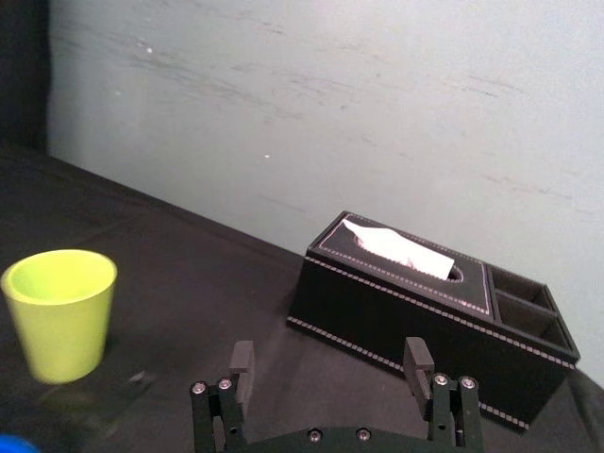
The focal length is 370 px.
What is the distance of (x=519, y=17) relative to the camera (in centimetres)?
55.6

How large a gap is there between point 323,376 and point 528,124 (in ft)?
1.731

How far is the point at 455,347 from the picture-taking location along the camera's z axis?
1.060ft

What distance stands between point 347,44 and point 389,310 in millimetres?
513

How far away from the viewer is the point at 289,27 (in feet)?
2.230

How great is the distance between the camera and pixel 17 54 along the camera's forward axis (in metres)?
0.715

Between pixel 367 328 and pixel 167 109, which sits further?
pixel 167 109

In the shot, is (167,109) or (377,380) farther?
(167,109)

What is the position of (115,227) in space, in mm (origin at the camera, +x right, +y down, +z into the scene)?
(-244, -6, 474)

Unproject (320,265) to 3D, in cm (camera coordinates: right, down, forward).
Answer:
(1.4, 3.1, 34.4)

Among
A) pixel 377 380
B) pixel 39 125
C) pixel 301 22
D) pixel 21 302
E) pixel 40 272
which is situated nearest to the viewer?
pixel 21 302

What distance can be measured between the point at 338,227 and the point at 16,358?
0.983 feet

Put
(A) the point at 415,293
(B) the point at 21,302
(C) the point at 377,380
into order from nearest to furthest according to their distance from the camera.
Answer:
(B) the point at 21,302 → (A) the point at 415,293 → (C) the point at 377,380

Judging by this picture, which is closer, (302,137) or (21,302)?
(21,302)

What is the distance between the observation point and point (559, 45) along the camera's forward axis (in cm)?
55.0

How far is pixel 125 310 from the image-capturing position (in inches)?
13.84

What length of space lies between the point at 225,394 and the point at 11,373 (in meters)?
0.221

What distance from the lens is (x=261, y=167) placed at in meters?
0.789

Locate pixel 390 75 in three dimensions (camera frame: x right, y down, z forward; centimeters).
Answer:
(14.7, -27.3, 64.4)

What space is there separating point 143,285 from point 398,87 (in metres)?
0.521

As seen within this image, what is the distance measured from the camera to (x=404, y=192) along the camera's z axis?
0.701 metres

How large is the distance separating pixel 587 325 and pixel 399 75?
22.09 inches

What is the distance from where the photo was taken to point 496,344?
0.308 meters
